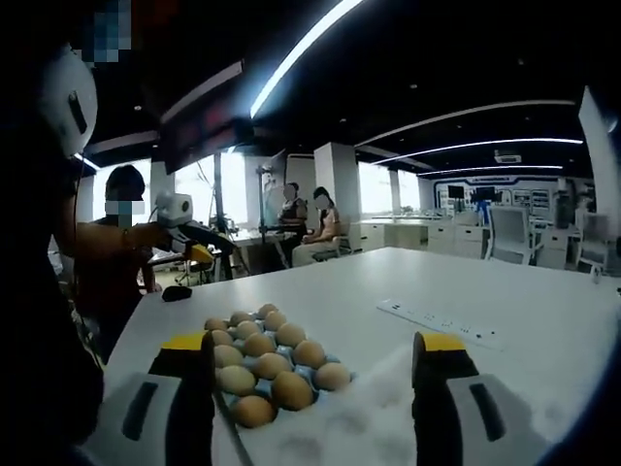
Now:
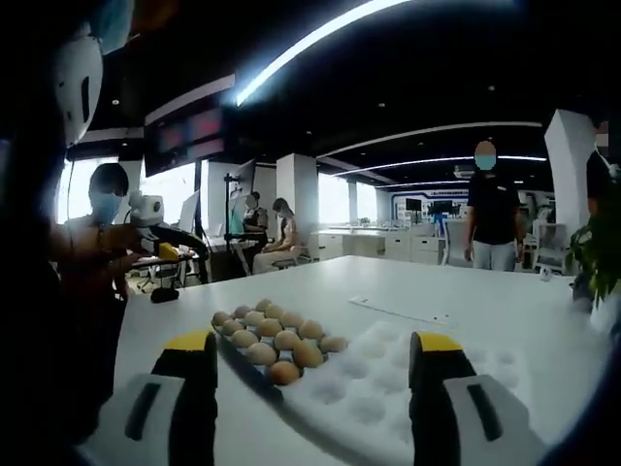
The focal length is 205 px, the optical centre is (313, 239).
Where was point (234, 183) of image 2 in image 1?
[267, 175]
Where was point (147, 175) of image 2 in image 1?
[168, 173]
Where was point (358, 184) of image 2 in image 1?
[400, 172]
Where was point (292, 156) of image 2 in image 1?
[329, 146]
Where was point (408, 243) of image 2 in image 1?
[452, 232]
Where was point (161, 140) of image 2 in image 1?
[178, 137]
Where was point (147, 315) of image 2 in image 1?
[156, 313]
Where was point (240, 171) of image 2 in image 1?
[272, 163]
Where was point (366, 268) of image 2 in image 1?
[403, 263]
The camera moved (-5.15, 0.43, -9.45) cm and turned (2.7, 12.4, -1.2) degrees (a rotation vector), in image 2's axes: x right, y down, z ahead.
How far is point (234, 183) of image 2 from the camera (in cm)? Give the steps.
In image 1: (267, 175)
Lens distortion: too large to triangulate
Depth by eye ≈ 196.0 cm
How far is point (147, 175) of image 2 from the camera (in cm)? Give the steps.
In image 1: (168, 173)
Lens distortion: too large to triangulate
Depth by eye ≈ 72.9 cm
